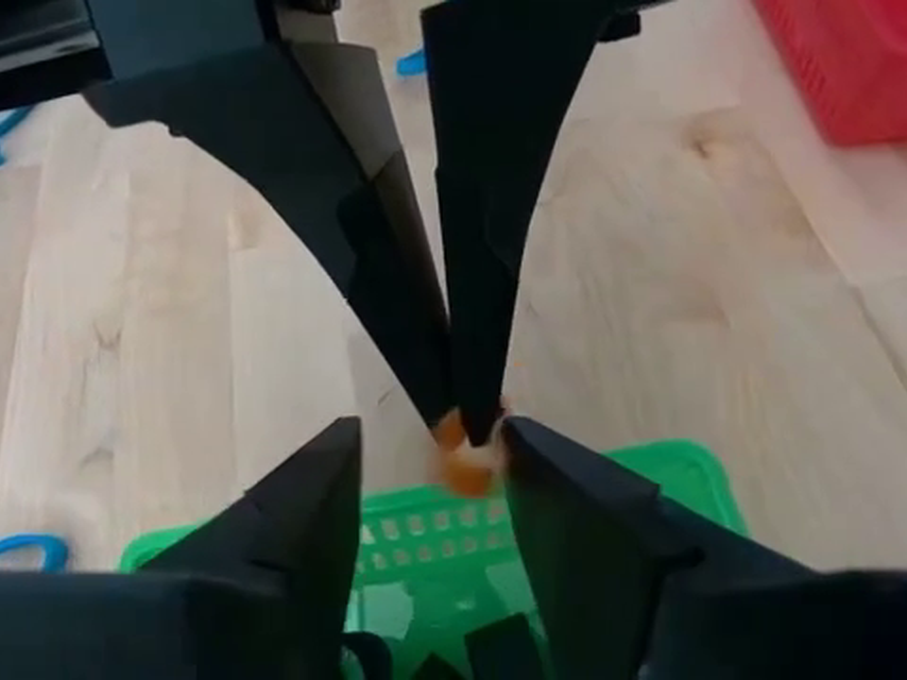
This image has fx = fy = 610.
<question>Fingertips to the green basket at (439, 582): how far in millimetres?</question>
<answer>about 101 mm</answer>
<question>Determine whether the red basket at (883, 55) is within 570 mm of the end-effector fingertips. Return a boolean.</question>
<answer>true</answer>
